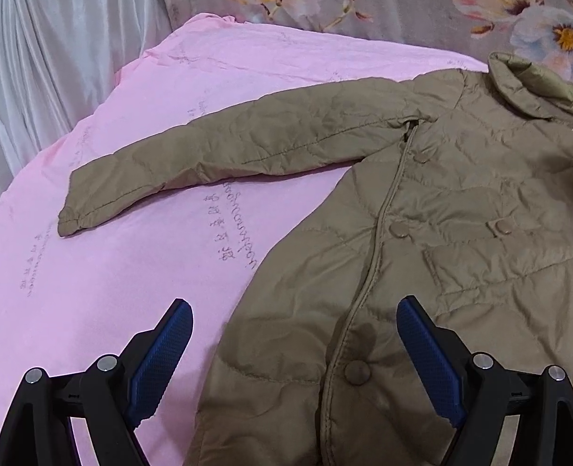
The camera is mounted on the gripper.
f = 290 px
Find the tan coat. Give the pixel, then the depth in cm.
<458, 239>, 15.6 cm

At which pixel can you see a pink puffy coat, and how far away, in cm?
no pink puffy coat in view

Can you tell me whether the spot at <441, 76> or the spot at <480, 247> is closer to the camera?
the spot at <480, 247>

